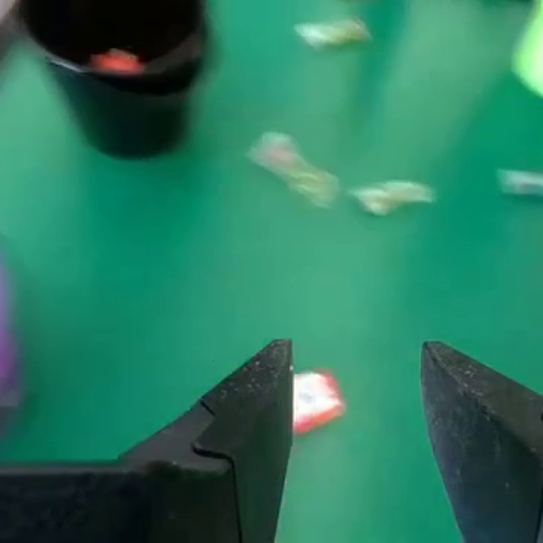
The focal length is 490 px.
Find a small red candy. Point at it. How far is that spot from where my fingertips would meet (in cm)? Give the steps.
Where the fingertips would meet: at (360, 361), depth ~ 11.0 cm
Small red candy: at (314, 403), depth ~ 35.9 cm
Forward = object depth - fingertip depth = 35.9 - 11.0 = 24.9 cm
Right of the fingertips ~ -1.0 cm
Down from the fingertips ~ 7.4 cm
Total distance = sqrt(forward**2 + right**2 + down**2) = sqrt(24.9**2 + (-1.0)**2 + 7.4**2) = 26.0 cm
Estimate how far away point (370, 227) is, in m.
0.46
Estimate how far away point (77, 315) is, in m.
0.37
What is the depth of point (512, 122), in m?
0.56
